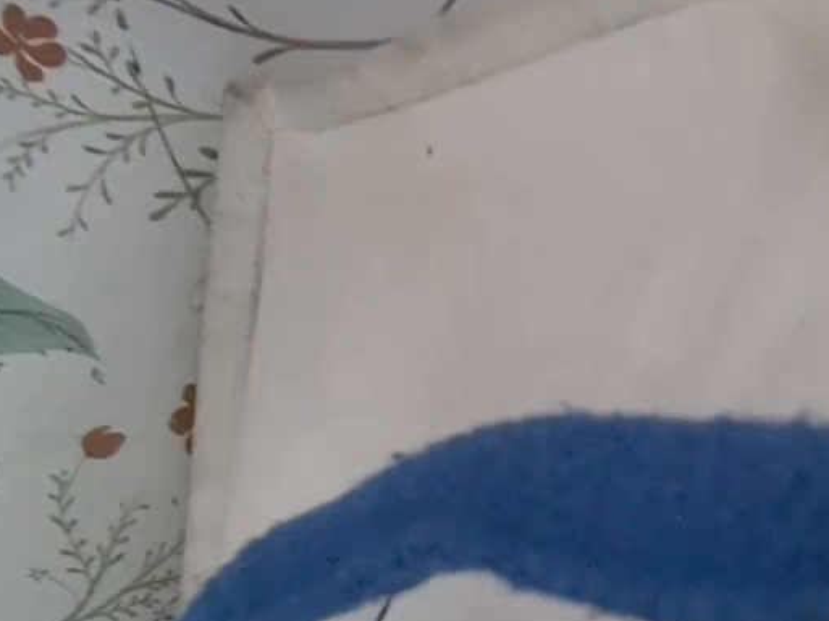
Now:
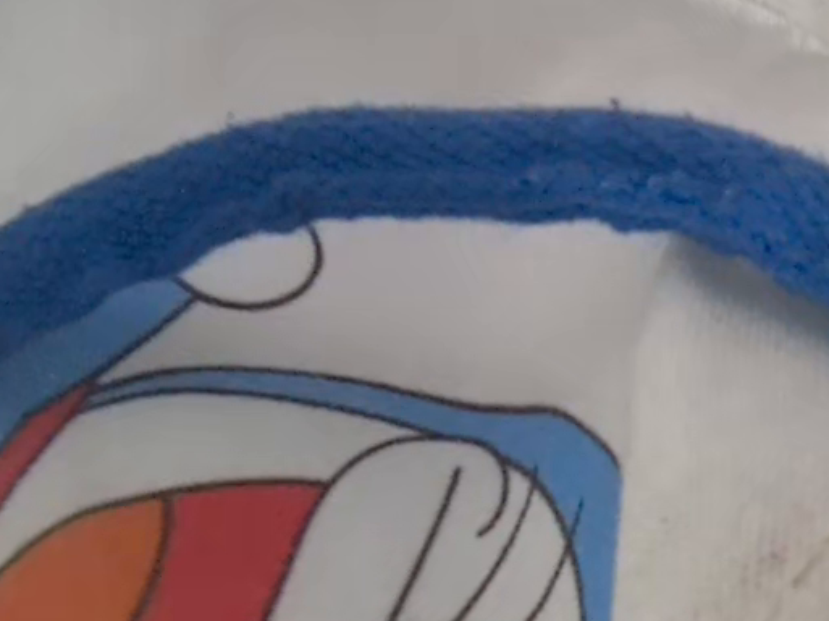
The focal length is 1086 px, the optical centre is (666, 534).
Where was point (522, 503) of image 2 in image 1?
out of view
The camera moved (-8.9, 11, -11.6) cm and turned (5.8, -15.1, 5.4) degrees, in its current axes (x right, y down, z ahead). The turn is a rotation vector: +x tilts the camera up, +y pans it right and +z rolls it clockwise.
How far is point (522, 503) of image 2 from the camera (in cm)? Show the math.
Same point in image 1: out of view, so can't triangulate
Estimated depth: about 14.1 cm
